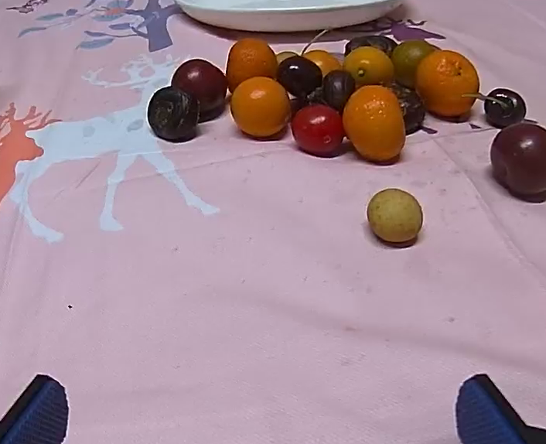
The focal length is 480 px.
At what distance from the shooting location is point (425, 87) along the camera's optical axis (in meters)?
0.296

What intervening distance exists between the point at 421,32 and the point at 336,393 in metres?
0.377

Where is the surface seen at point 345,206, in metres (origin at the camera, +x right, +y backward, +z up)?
(0.037, -0.241, 0.008)

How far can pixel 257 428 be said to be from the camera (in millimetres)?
151

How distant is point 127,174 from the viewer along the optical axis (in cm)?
27.3

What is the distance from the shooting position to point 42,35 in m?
0.490

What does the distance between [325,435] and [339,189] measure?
13.6cm

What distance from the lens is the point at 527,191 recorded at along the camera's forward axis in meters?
0.233

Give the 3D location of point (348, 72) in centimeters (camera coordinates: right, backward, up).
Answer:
(4.8, -29.2, 9.6)

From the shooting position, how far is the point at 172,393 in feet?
0.542

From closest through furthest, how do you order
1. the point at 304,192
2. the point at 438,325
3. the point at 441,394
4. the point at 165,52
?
the point at 441,394, the point at 438,325, the point at 304,192, the point at 165,52

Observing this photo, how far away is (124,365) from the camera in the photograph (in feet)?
0.579

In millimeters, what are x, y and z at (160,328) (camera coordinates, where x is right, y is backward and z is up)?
(-47, -190, -44)

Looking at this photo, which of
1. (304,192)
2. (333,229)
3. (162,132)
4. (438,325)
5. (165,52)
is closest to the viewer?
(438,325)

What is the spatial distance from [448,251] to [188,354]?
127mm

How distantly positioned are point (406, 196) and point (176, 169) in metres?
0.133

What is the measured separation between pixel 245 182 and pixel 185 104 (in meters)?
0.071

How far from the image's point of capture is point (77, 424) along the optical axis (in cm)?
15.5

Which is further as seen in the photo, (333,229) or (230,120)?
(230,120)

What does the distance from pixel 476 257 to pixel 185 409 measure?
145mm

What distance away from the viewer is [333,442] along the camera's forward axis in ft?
0.475

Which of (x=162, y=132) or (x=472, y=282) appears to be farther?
(x=162, y=132)

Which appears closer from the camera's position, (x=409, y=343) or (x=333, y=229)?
(x=409, y=343)
